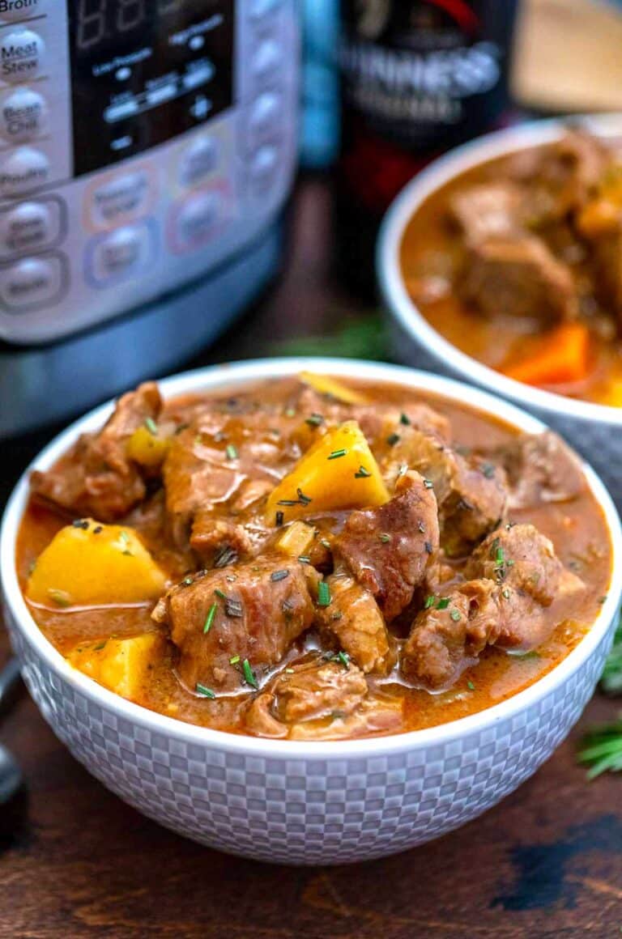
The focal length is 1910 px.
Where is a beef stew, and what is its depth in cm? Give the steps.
Pixel: (313, 558)
Edge pixels: (17, 553), (609, 562)
Size in the image = √((609 - 17)² + (562 - 553)²) = 592 px
Real size ≈ 14.2 cm
Depth = focal length · real size / size in the image = 1910 · 14.2 / 592 = 45.8 cm
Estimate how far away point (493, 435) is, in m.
0.52
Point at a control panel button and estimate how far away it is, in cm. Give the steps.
Pixel: (121, 254)
Edge pixels: (89, 275), (152, 232)
Size in the image = √((152 - 89)² + (275 - 232)²) = 76 px
Real size ≈ 2.2 cm
Depth = focal length · real size / size in the image = 1910 · 2.2 / 76 = 55.3 cm
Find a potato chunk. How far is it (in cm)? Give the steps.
Pixel: (95, 568)
Edge pixels: (33, 570), (157, 565)
Size in the image = √((157 - 33)² + (570 - 565)²) = 124 px
Real size ≈ 3.0 cm
Depth = focal length · real size / size in the image = 1910 · 3.0 / 124 = 46.2 cm
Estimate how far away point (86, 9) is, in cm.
48.4
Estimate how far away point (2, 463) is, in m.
0.56
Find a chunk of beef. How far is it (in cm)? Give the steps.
Pixel: (490, 608)
Edge pixels: (406, 675), (553, 553)
Size in the image = √((553 - 406)² + (675 - 553)²) = 191 px
Real size ≈ 4.5 cm
Depth = focal length · real size / size in the image = 1910 · 4.5 / 191 = 45.0 cm
